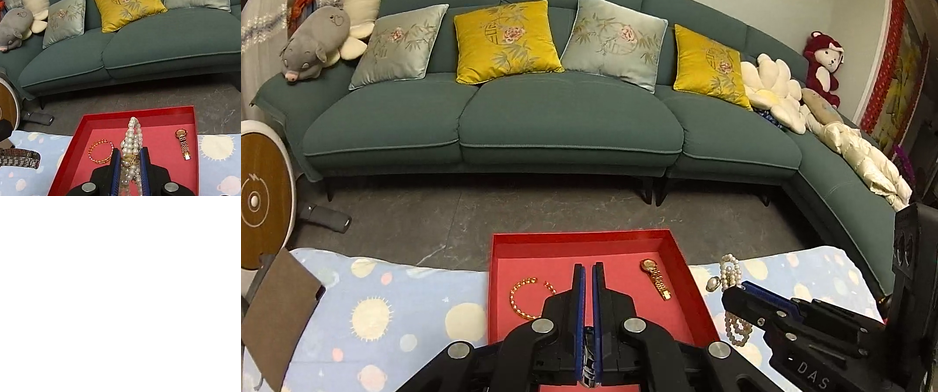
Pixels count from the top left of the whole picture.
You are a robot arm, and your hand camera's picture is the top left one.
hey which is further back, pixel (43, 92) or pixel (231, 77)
pixel (43, 92)
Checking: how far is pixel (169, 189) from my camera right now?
~7.2 cm
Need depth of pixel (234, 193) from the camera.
~20.0 cm
